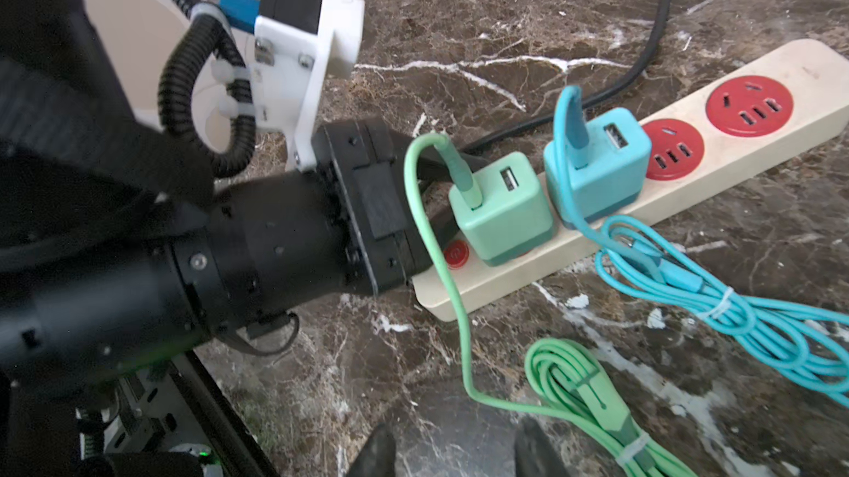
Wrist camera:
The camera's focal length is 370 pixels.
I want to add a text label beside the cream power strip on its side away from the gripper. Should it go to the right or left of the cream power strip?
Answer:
right
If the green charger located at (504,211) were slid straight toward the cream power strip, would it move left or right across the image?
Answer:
right
